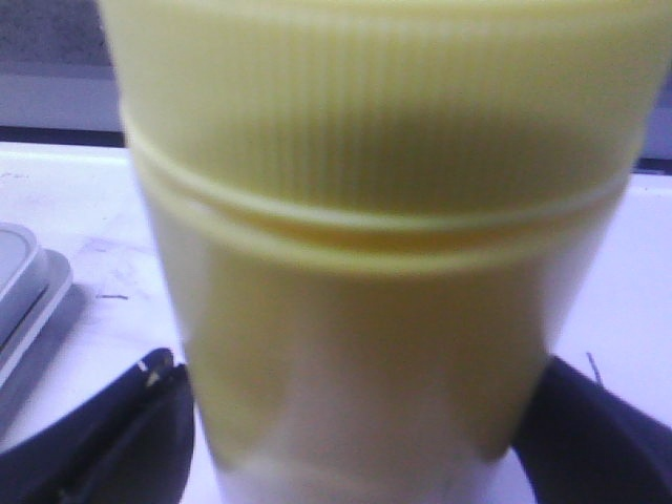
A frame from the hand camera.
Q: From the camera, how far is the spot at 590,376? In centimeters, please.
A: approx. 20.8 centimeters
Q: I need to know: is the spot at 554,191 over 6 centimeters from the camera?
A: yes
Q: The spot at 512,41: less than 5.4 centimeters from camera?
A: no
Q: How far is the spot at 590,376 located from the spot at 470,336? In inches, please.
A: approx. 5.6 inches
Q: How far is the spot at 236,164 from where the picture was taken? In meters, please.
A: approx. 0.099 meters
